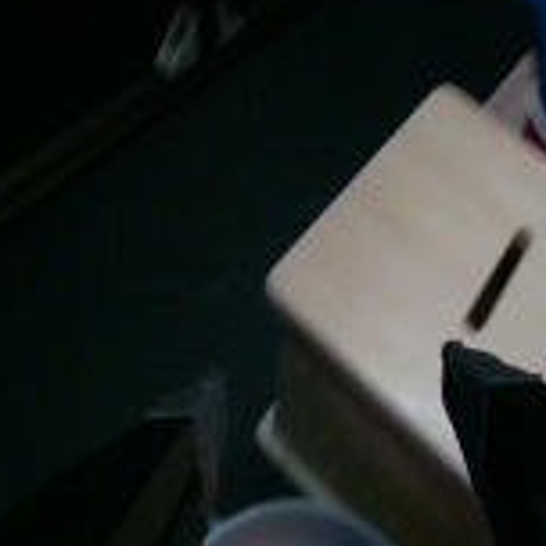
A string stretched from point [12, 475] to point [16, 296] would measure 100 mm.
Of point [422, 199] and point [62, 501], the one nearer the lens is point [62, 501].
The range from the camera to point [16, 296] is 397 mm.
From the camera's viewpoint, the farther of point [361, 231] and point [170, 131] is point [170, 131].
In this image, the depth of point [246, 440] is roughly 349 mm.
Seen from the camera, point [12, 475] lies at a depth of 336 mm.
